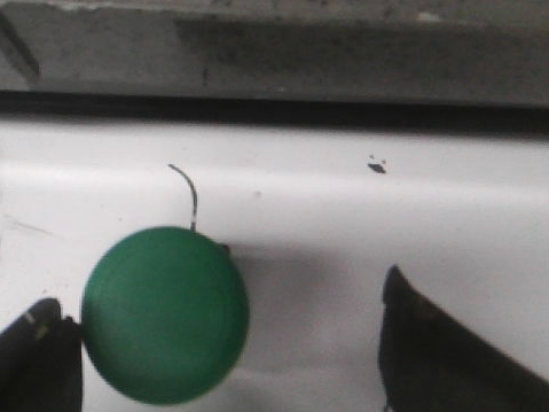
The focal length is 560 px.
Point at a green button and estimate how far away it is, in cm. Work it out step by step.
Pixel: (164, 303)
Edge pixels: (165, 227), (165, 403)
Size in the image = 403 − 227 = 176 px
True size ≈ 3.9 cm
Distance from the camera = focal length × true size / size in the image = 560 × 3.9 / 176 = 12.4 cm
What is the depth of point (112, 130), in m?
0.218
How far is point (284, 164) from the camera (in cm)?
21.3
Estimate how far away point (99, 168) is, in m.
0.214
